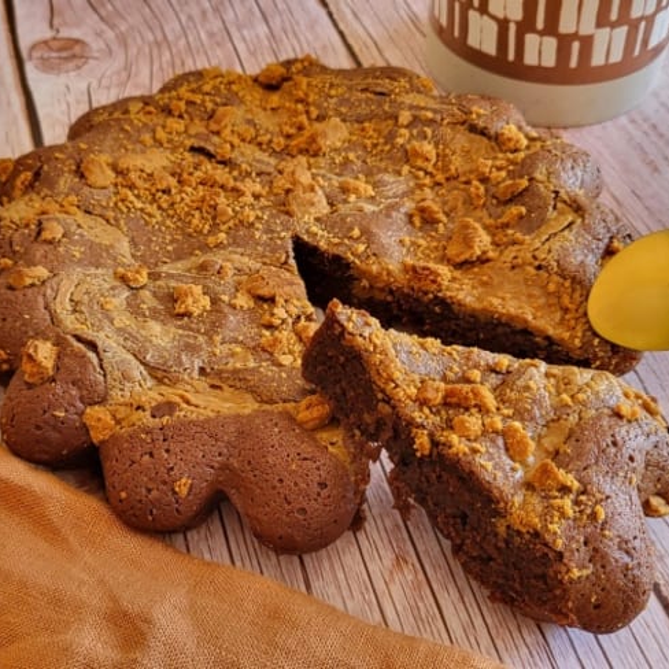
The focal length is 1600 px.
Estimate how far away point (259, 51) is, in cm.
68.3
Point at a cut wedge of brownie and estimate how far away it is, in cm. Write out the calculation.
Pixel: (514, 464)
Edge pixels: (317, 332), (654, 562)
Apparent size = √((654 − 317)² + (562 − 332)²) = 408 px
Physical size ≈ 11.9 cm
Depth = focal length × physical size ÷ apparent size = 1600 × 11.9 ÷ 408 = 46.7 cm
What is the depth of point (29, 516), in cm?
48.2
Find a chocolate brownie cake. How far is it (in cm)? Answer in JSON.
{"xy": [240, 273], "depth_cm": 52.4}
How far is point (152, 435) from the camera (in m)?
0.480
